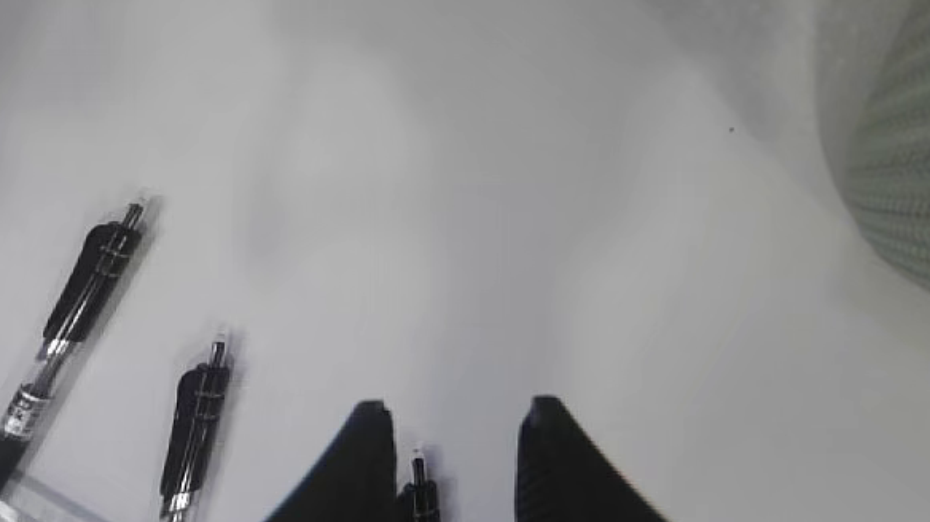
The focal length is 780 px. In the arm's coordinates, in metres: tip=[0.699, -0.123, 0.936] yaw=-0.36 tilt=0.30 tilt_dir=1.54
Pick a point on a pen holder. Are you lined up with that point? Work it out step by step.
Pen holder: pixel (908, 140)
Where the gripper would land: (484, 272)
Error right in the picture ≈ 0.103 m
Error up in the picture ≈ 0.043 m
Picture right, in the arm's axes = (cos(yaw), sin(yaw)) = (cos(-0.36), sin(-0.36)) = (0.936, -0.352)
Picture up, in the arm's axes = (-sin(yaw), cos(yaw)) = (0.352, 0.936)
Move = error right * picture right + error up * picture up = 0.103 * (0.936, -0.352) + 0.043 * (0.352, 0.936) = (0.112, 0.004) m
New position = tip + move = (0.699, -0.123) + (0.112, 0.004) = (0.811, -0.119) m
Distance to move = sqrt(0.112^2 + 0.004^2) = 0.112 m
Lined up (within 0.02 m)? 0.112 >= 0.02, so no
